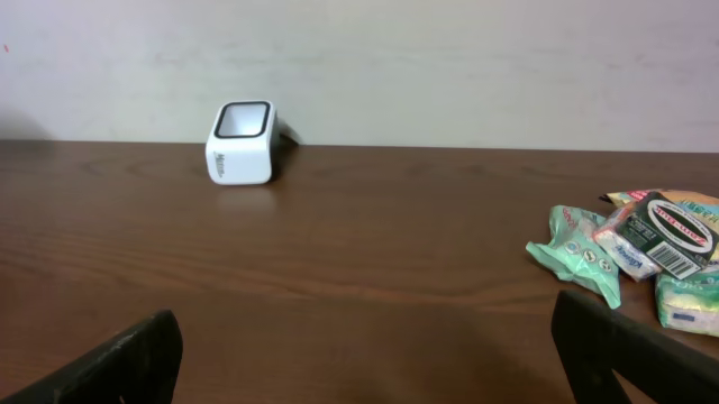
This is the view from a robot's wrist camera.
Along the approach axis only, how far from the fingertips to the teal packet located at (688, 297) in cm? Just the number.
15.6
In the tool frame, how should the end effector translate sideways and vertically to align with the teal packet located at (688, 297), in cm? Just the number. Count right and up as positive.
(25.9, -11.6)
